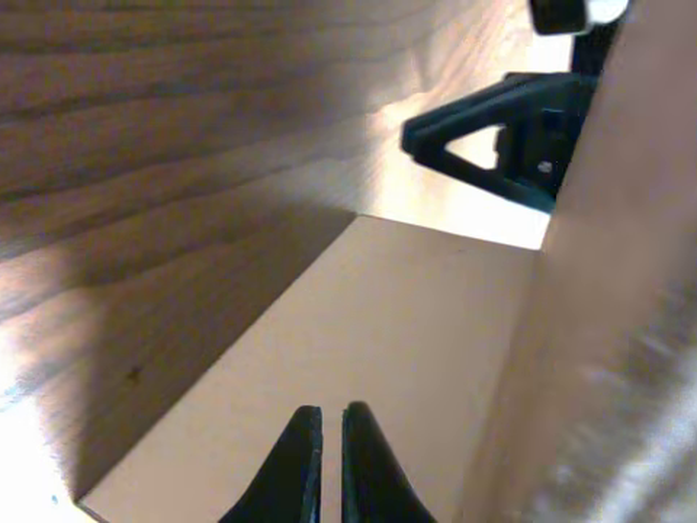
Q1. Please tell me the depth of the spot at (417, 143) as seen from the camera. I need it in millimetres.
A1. That's 215 millimetres.

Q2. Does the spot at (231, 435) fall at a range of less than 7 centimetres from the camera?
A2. No

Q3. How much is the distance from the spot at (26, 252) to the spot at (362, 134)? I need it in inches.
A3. ~7.4 inches

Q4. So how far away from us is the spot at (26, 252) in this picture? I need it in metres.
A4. 0.103 metres, roughly.

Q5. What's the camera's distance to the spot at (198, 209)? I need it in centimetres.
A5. Its depth is about 15.3 centimetres.

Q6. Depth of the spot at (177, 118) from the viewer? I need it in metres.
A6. Maybe 0.136 metres.

